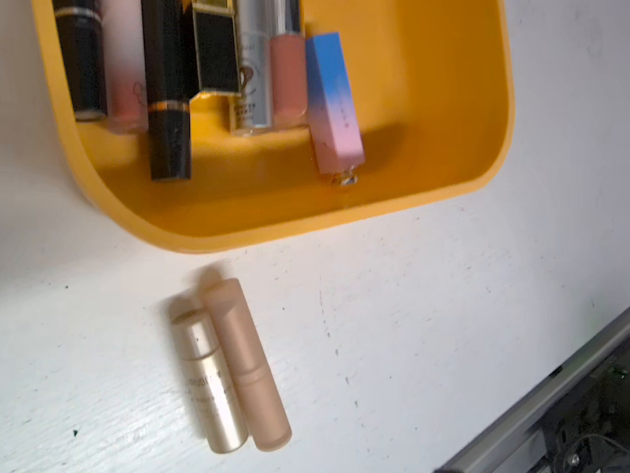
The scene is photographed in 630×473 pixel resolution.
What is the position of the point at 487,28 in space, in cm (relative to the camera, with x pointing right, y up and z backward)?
(9.4, 11.1, -28.3)

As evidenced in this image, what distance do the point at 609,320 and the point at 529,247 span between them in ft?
0.487

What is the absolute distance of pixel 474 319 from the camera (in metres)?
0.366

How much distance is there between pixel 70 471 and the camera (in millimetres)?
179

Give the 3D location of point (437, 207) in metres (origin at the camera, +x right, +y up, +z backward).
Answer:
(0.081, 0.019, -0.342)

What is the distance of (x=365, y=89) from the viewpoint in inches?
11.68

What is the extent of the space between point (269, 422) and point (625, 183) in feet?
1.520

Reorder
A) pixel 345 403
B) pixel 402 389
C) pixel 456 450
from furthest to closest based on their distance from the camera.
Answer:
pixel 456 450, pixel 402 389, pixel 345 403

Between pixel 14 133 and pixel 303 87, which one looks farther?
pixel 303 87

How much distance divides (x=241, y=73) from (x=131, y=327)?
126 millimetres

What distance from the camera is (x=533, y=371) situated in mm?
414

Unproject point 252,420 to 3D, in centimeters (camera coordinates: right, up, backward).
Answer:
(-3.3, -8.7, -22.4)

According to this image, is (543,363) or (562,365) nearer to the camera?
(543,363)

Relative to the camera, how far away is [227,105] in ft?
0.755

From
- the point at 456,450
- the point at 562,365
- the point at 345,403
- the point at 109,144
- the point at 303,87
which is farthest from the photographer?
the point at 562,365

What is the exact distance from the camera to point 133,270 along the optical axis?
0.656ft

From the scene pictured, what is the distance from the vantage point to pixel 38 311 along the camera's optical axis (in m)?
0.173

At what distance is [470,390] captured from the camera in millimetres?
361

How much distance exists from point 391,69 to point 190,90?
6.25 inches

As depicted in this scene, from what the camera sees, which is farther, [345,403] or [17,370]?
[345,403]

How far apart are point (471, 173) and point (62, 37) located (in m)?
0.212

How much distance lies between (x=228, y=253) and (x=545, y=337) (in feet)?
1.019

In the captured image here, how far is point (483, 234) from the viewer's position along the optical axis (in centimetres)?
37.5
